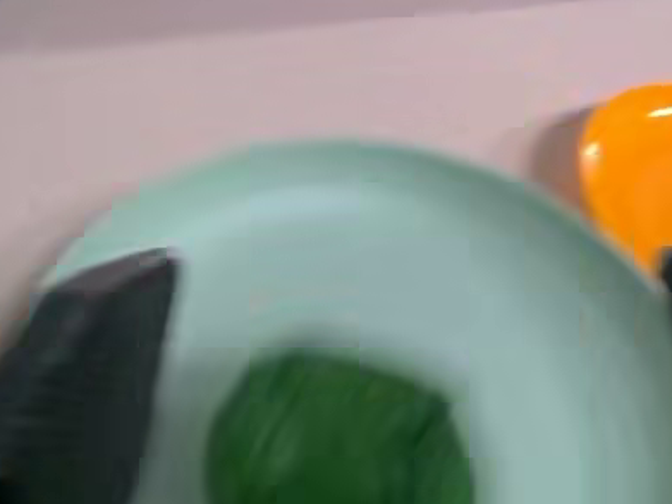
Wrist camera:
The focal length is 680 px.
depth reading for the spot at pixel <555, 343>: 0.22 m.
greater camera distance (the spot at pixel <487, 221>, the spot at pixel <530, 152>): The spot at pixel <530, 152>.
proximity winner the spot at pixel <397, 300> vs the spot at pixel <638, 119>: The spot at pixel <397, 300>.
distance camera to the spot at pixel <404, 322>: 0.22 m.
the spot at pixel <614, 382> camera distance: 0.21 m.
